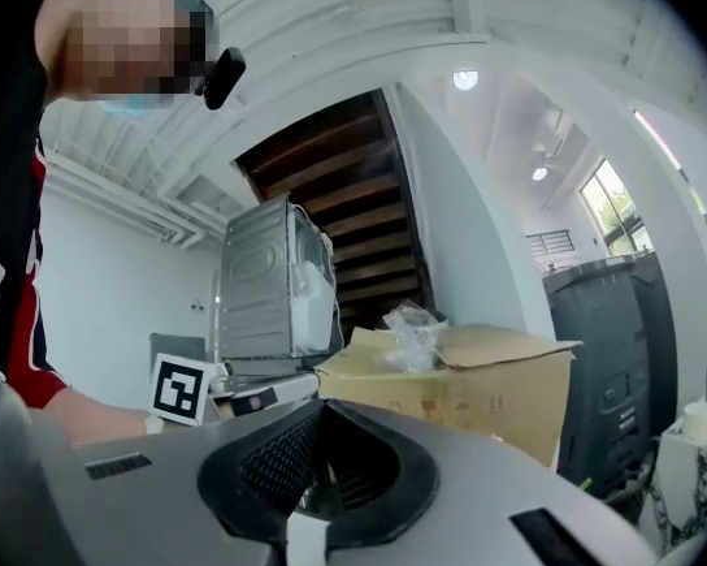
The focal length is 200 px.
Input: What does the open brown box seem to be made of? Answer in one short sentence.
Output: It seems to be made of cardboard.
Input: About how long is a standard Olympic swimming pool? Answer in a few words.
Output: 50 metres long.
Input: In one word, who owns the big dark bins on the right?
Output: Unknown, since a photo can't show who owns them.
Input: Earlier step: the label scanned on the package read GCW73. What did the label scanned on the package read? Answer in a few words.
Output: It read GCW73.
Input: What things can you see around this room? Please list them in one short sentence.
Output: I can see a person, a cardboard box with clear plastic on it, a grey metal appliance, large dark bins, a black-and-white square marker, ceiling lights and a window.
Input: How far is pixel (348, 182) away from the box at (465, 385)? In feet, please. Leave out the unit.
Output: 5.7
